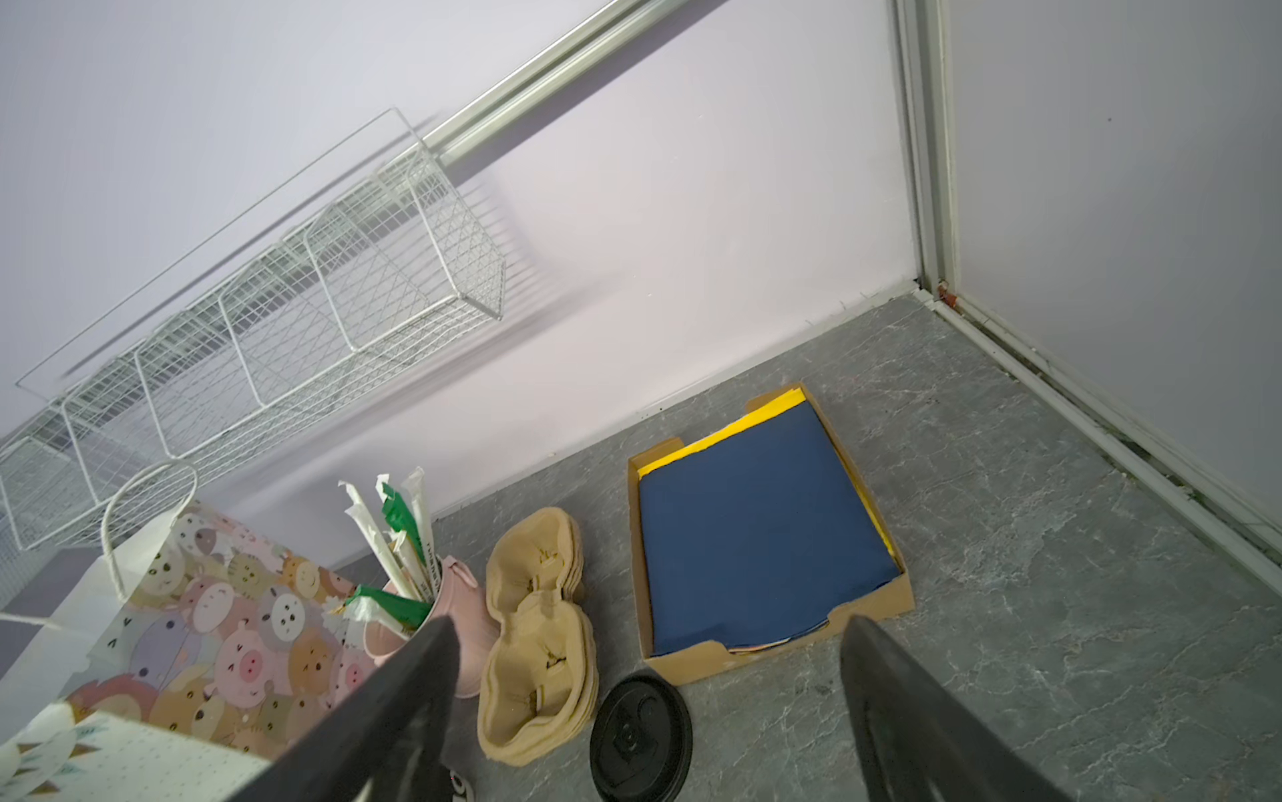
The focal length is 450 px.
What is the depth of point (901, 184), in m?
0.528
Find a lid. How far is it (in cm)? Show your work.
Location: (643, 736)
Endpoints: (591, 737), (692, 737)
Span in pixels = 692 − 591 = 101 px
Real span ≈ 8.4 cm
Depth = focal length × real span / span in pixels = 450 × 8.4 / 101 = 37.4 cm
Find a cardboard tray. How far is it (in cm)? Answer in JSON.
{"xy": [705, 658], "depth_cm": 35.3}
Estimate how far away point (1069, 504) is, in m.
0.338
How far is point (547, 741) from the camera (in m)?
0.348
